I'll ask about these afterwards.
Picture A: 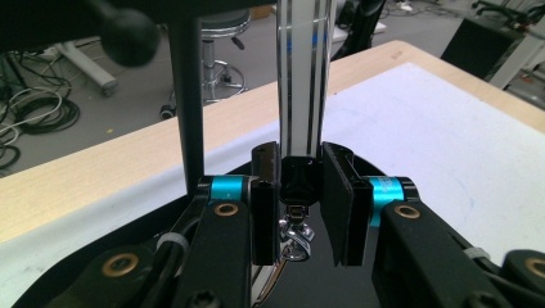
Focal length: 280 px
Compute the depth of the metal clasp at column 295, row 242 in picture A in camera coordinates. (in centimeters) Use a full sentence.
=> The depth at the metal clasp at column 295, row 242 in picture A is 9.8cm.
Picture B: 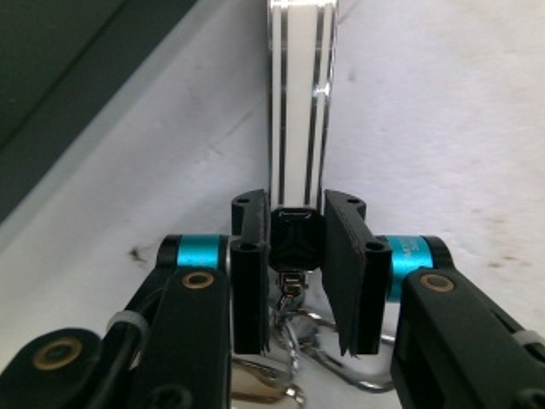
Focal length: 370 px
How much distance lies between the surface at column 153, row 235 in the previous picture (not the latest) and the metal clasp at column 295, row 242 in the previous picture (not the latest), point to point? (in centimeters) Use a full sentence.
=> The segment joining the surface at column 153, row 235 in the previous picture (not the latest) and the metal clasp at column 295, row 242 in the previous picture (not the latest) has a length of 13.6cm.
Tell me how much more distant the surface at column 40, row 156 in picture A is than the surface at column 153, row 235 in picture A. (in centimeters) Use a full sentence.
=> The surface at column 40, row 156 in picture A sits deeper in the scene than the surface at column 153, row 235 in picture A, by 84.9cm.
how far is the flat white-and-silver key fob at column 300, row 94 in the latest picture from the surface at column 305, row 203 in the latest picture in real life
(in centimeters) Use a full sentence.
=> The surface at column 305, row 203 in the latest picture and the flat white-and-silver key fob at column 300, row 94 in the latest picture are 2.6cm apart.
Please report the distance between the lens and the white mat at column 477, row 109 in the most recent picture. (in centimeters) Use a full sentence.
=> The distance between the camera and the white mat at column 477, row 109 in the most recent picture comes out to 11.2cm.
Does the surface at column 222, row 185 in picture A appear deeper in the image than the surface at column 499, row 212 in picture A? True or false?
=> false
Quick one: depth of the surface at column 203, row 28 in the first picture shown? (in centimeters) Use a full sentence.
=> The surface at column 203, row 28 in the first picture shown appears at a camera distance of 91.8cm.
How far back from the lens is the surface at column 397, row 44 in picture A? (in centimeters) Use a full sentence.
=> From where the picture was taken, the surface at column 397, row 44 in picture A is about 56.1cm away.
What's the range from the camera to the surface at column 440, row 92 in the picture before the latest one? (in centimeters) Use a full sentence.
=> The camera sees the surface at column 440, row 92 in the picture before the latest one at a depth of 41.2cm.
